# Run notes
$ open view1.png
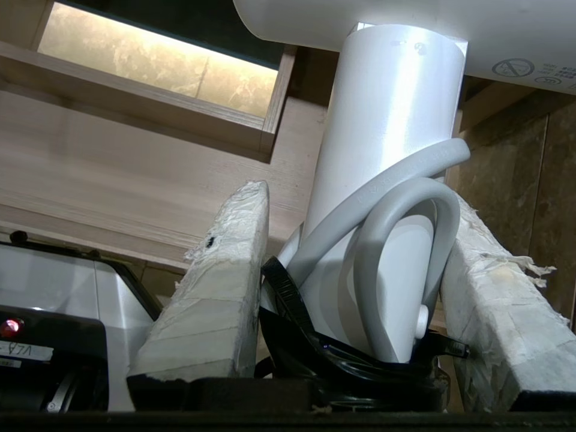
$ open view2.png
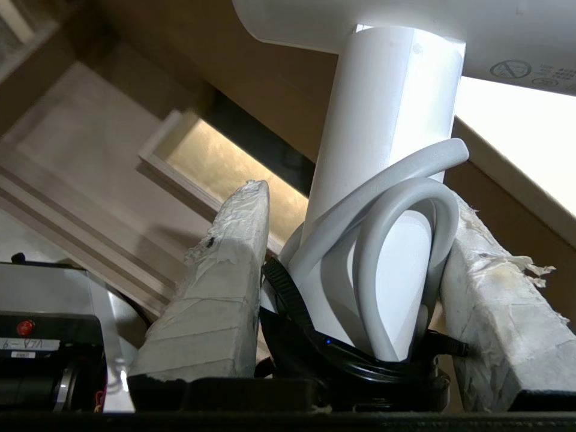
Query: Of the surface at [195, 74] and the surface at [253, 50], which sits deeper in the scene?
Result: Comparing the surface at [195, 74] with the surface at [253, 50], the object at greater depth is the surface at [195, 74].
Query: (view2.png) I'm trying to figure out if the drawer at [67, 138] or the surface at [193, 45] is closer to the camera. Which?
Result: Looking at the drawer at [67, 138] and the surface at [193, 45], the camera sits closer to the surface at [193, 45].
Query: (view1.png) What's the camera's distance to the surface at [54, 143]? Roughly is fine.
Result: The distance between the camera and the surface at [54, 143] comes out to 0.56 m.
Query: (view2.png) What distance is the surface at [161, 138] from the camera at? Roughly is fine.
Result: From where the picture was taken, the surface at [161, 138] is about 0.71 m away.
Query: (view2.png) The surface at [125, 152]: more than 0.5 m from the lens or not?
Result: Yes
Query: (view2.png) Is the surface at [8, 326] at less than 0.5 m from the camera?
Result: No
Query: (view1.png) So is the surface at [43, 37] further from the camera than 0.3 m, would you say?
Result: Yes
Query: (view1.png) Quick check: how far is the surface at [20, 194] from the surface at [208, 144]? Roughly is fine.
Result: The surface at [20, 194] and the surface at [208, 144] sit about 0.26 m from each other.
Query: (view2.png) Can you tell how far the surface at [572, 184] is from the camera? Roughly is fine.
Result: The surface at [572, 184] has a depth from the camera of 0.37 m.
